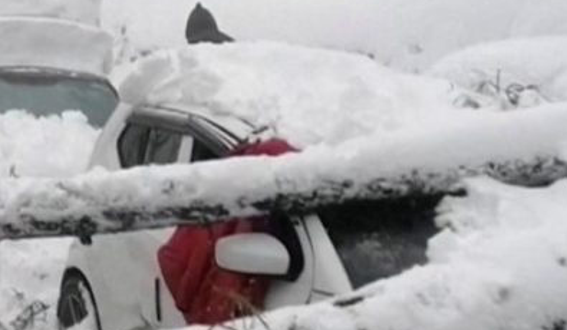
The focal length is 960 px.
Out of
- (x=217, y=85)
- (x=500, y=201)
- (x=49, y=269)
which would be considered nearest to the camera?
(x=500, y=201)

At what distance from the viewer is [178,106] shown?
468cm

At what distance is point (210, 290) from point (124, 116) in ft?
5.65

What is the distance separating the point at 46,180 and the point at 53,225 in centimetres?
22

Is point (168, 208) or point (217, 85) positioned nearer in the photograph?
point (168, 208)

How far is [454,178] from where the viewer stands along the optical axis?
376 cm

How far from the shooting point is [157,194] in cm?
370

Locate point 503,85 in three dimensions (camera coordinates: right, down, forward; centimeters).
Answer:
(145, -53, 660)

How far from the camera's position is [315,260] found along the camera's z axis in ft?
12.1

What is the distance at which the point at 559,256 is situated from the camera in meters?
3.00

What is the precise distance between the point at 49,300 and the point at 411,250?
10.5 feet

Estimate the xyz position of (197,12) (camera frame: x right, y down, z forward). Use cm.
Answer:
(-59, -104, 647)

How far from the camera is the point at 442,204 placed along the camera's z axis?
379 centimetres

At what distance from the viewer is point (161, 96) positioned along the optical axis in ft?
16.1

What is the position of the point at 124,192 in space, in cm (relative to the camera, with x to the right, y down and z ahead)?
(-62, 11, 372)

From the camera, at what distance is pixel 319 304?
304 cm

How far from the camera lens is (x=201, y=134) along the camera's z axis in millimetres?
4332

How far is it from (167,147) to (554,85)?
2.68 metres

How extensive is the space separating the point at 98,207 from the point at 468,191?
1426 millimetres

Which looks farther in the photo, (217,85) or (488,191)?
(217,85)

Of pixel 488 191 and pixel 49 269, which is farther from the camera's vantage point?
pixel 49 269

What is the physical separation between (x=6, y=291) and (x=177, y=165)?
2.81 meters

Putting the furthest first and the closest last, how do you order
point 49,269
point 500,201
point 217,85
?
point 49,269
point 217,85
point 500,201
